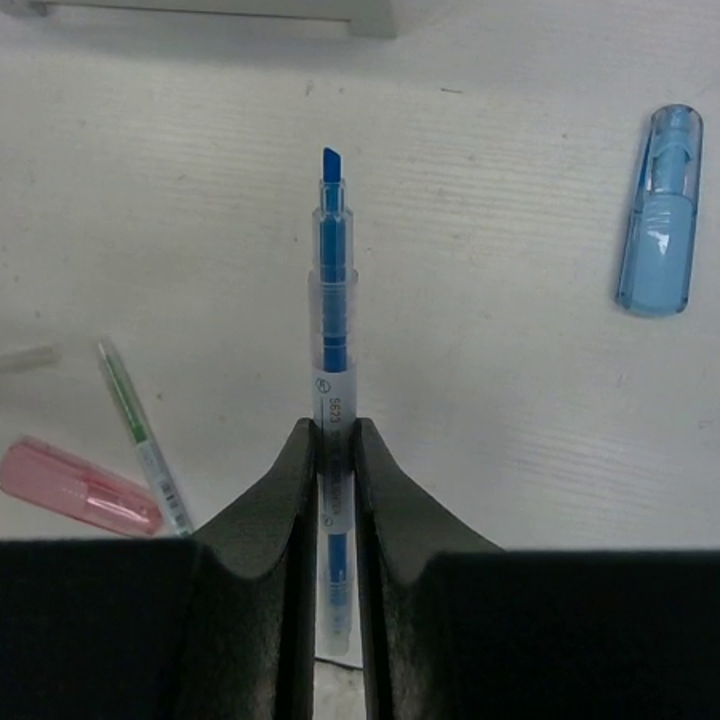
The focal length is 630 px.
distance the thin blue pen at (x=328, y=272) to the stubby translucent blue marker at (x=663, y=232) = 19.1 cm.
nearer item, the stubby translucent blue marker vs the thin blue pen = The thin blue pen.
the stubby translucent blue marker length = 8.6 cm.
